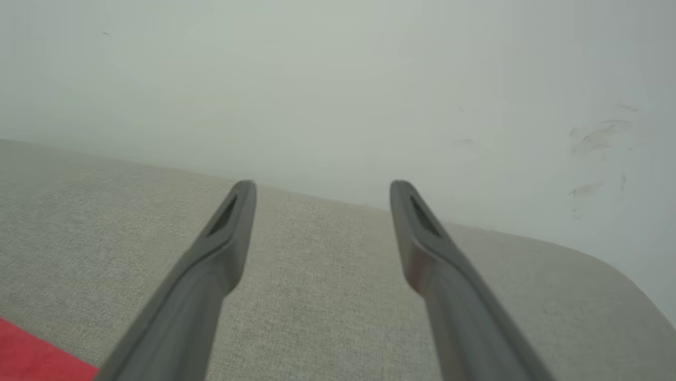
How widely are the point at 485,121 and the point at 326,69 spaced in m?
0.27

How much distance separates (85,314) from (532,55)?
612 mm

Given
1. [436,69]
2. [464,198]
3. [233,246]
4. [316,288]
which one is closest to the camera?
[233,246]

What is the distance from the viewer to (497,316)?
0.07 m

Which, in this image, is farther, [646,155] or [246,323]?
[646,155]

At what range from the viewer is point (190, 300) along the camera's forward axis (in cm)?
6.7

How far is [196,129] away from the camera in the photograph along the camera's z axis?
615 mm

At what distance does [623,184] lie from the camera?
0.56 metres

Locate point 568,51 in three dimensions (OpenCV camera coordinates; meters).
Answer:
(0.331, -0.200, 0.484)

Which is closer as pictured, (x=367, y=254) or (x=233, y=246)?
(x=233, y=246)

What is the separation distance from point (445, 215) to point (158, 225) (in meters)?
0.47

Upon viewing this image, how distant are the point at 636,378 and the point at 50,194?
24.37 inches

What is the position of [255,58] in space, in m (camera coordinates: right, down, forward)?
(-0.136, -0.218, 0.543)

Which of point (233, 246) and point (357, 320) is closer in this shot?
point (233, 246)

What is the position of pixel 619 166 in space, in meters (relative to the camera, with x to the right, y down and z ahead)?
(0.450, -0.038, 0.550)

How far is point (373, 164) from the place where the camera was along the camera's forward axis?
60.4cm

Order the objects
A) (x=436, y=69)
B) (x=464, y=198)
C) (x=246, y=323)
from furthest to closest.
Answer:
(x=464, y=198) → (x=436, y=69) → (x=246, y=323)

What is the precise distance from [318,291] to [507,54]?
437 mm

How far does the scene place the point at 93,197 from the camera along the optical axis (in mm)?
387

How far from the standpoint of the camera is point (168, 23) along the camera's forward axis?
53.3 centimetres

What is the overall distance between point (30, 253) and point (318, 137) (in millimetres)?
420

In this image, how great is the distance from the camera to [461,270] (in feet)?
0.26

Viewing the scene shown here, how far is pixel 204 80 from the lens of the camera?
57.0 centimetres
